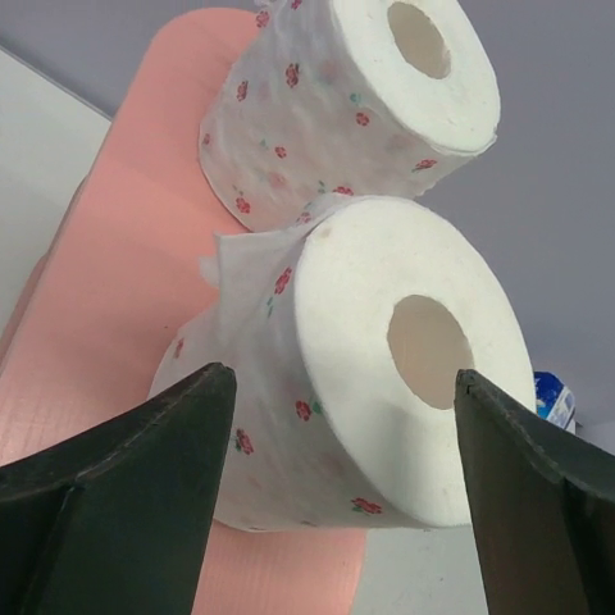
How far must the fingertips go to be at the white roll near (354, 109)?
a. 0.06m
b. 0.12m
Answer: b. 0.12m
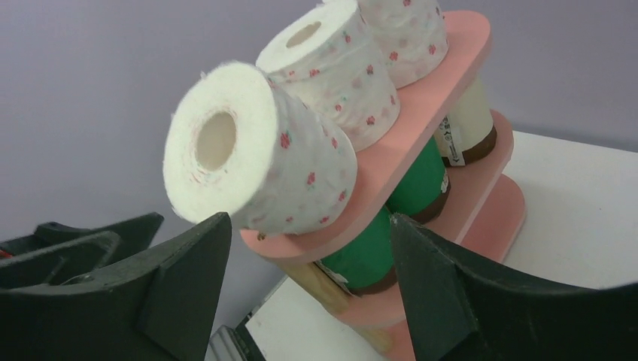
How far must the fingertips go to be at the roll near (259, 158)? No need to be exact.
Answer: 0.06m.
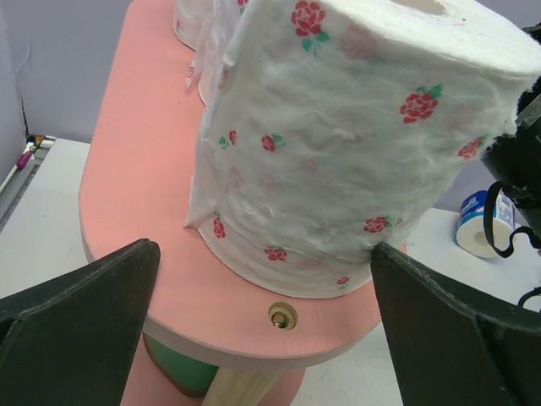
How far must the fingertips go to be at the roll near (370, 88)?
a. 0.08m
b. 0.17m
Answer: a. 0.08m
